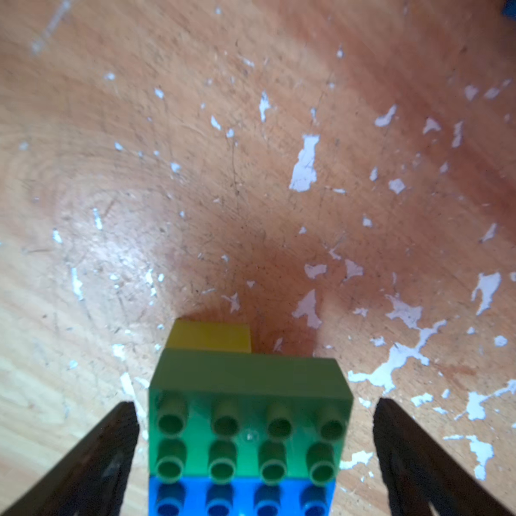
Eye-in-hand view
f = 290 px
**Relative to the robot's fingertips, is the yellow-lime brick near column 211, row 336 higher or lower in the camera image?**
higher

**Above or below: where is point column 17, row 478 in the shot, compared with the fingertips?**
below

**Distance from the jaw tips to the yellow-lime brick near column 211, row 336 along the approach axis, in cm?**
2.5 cm

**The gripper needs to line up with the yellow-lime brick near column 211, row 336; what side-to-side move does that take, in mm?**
19 mm left

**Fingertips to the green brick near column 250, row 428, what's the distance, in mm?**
7 mm

